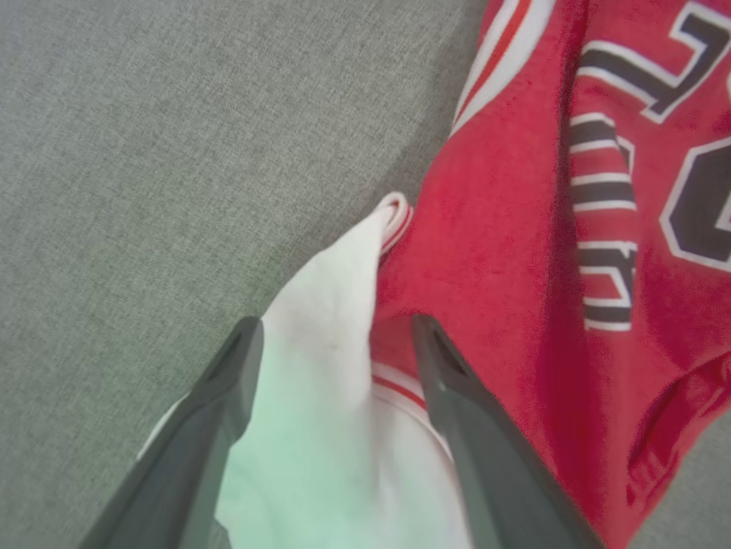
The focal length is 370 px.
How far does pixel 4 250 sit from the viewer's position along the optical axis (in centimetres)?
13.5

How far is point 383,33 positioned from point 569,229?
10.0 centimetres

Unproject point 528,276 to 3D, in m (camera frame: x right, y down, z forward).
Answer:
(0.055, 0.001, 0.129)

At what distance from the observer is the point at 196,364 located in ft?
0.441

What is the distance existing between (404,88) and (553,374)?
0.116 m

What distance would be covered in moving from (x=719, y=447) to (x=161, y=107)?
267 mm

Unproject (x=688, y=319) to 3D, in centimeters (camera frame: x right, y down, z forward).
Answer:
(10.7, 1.5, 12.7)

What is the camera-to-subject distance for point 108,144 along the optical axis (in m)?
0.137

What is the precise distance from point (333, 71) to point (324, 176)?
0.041m

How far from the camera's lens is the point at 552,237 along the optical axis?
0.130m

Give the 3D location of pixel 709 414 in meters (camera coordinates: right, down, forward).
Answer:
(0.118, 0.048, 0.131)

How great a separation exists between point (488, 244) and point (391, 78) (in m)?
0.073

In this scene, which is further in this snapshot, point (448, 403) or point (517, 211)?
point (517, 211)

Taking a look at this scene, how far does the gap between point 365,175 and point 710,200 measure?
0.373 feet

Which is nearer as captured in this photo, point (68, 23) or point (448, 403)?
point (448, 403)

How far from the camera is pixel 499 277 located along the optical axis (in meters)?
0.126

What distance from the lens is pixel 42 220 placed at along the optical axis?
0.136m

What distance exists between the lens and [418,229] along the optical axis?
123 mm

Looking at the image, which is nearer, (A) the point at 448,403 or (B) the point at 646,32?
(A) the point at 448,403

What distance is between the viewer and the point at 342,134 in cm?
13.9

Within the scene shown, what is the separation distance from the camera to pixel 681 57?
121 mm
